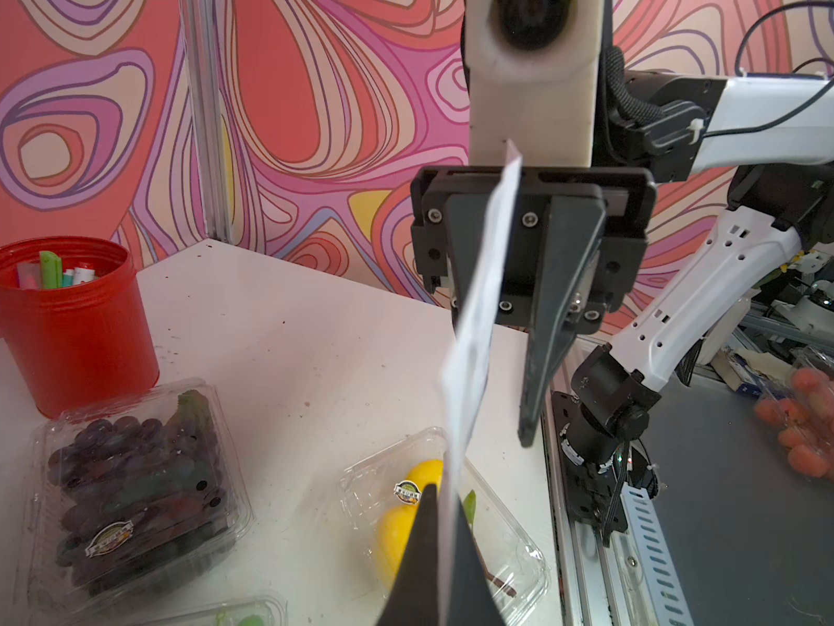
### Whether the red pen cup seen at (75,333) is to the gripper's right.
Nope.

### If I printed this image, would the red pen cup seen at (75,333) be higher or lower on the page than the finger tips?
Higher.

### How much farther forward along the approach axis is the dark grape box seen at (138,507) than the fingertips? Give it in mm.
108 mm.

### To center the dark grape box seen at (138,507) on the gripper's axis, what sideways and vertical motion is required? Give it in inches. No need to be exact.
9 in to the left, then 6 in down.

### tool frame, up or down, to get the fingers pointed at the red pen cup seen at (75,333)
Down.

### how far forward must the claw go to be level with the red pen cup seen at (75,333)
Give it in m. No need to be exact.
0.23 m.

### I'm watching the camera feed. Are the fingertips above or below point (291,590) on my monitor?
Above.

